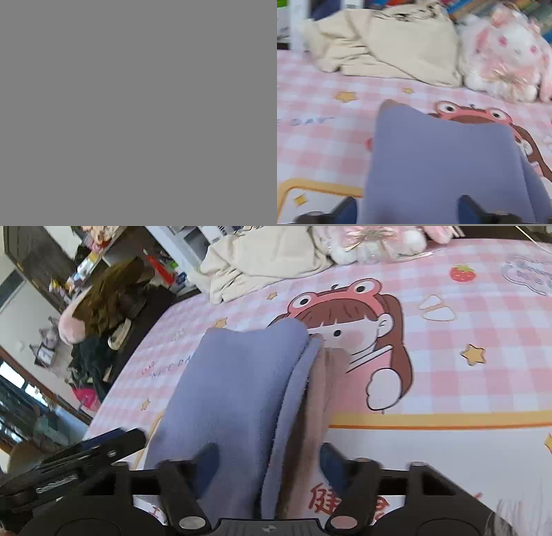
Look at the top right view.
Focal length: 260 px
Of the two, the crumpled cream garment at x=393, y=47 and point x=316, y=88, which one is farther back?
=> The crumpled cream garment at x=393, y=47.
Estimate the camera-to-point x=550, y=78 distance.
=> 48.1 centimeters.
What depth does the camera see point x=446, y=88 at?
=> 49.2 centimeters.
